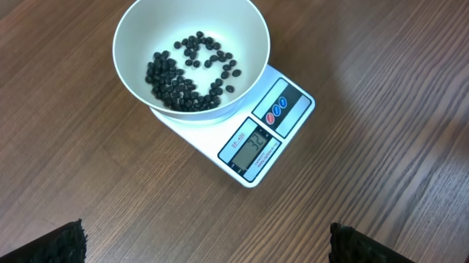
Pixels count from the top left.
### The white scale seen at (243, 142) — how far ahead of the fingertips along the approach axis? Tell me briefly.
Roughly 23.1 cm ahead of the tips.

### Relative to my fingertips, how far to the side is the white scale seen at (243, 142)? Tell me briefly.
Maybe 3.9 cm right.

### Estimate how much forward motion is left before the fingertips come level with the white bowl seen at (160, 21). Tell me briefly.
29.4 cm from the fingertips.

### In the wrist camera's image, what's the vertical gap between the white bowl seen at (160, 21) and the gripper's pointing direction? Tell me briefly.
A correction of 6.7 cm up.

### how much do we shift the wrist sideways to center the fingers on the white bowl seen at (160, 21)
Tell me briefly.
Something like 6.6 cm left.

